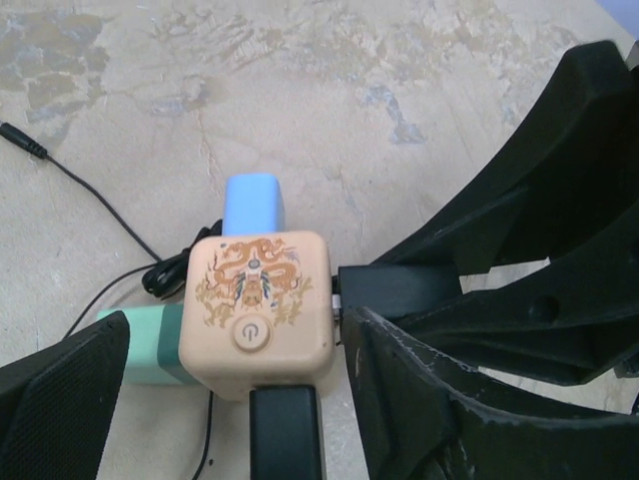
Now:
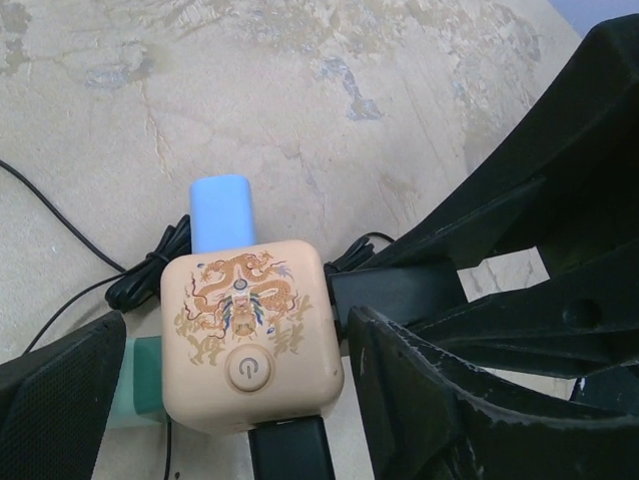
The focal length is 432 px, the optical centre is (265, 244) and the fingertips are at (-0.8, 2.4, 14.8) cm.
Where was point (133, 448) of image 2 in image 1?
[176, 426]
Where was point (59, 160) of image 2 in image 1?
[125, 179]
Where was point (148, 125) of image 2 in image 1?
[202, 149]
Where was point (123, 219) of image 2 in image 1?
[176, 231]
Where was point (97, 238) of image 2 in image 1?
[153, 246]
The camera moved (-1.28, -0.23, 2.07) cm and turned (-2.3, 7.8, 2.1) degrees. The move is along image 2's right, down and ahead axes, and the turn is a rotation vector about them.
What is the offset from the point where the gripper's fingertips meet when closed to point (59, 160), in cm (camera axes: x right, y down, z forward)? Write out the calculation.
Same point in image 1: (125, 179)
Lens distortion: small
Corrected for the turn = (125, 179) rotated by (2.3, -7.8, -2.1) degrees = (52, 164)
Disparity in x = 52 - 59 = -7 px, too small to triangulate
Depth by eye ~ 21.3 cm
Right of the camera = (x - centre x) * depth / focal length = (59 - 265) * 21.3 / 432 = -10.2 cm
Down from the camera = (y - centre y) * depth / focal length = (160 - 244) * 21.3 / 432 = -4.1 cm
Offset = (right, down, depth) - fingertips = (-10.2, -4.1, 21.3) - (-0.8, 2.4, 14.8) = (-9.4, -6.5, 6.5) cm
Would closing now pinch that exact spot? no
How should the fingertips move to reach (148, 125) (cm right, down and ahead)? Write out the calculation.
Same point in image 1: (202, 149)
Lens distortion: small, but the shift is too small to rely on once the turn is undone
Depth by eye ~ 23.8 cm
Right of the camera = (x - centre x) * depth / focal length = (148 - 265) * 23.8 / 432 = -6.4 cm
Down from the camera = (y - centre y) * depth / focal length = (125 - 244) * 23.8 / 432 = -6.6 cm
Offset = (right, down, depth) - fingertips = (-6.4, -6.6, 23.8) - (-0.8, 2.4, 14.8) = (-5.6, -9.0, 9.0) cm
Would closing now pinch that exact spot? no
